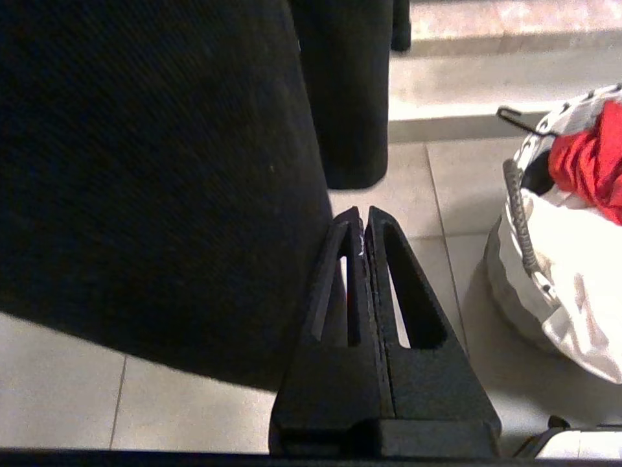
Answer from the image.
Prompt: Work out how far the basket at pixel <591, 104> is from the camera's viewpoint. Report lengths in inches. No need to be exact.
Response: 22

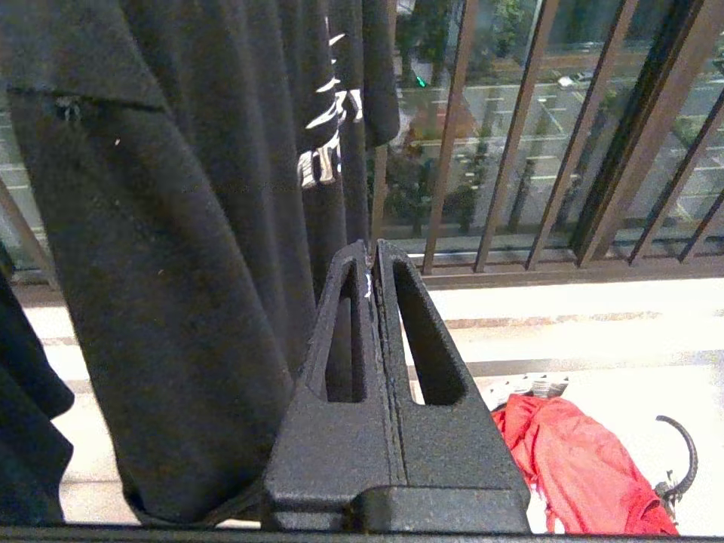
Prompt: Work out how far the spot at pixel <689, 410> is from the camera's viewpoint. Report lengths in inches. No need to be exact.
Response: 54

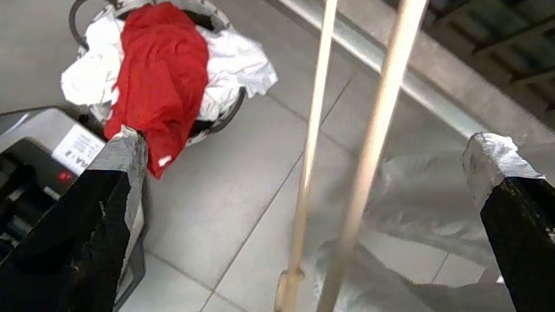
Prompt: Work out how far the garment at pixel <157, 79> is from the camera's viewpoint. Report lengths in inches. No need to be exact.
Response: 39

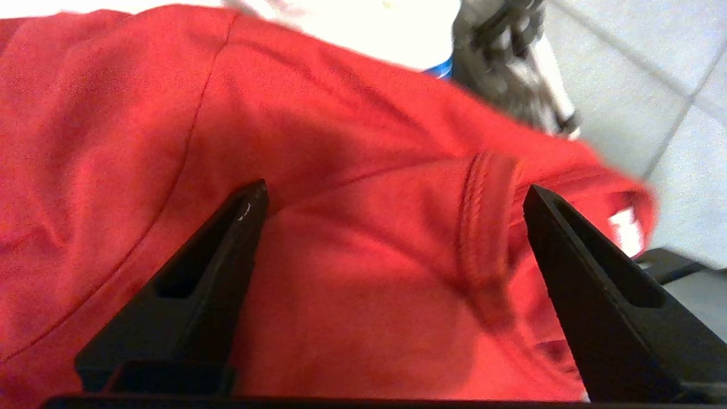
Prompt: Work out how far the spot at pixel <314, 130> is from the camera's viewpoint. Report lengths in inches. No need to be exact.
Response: 5

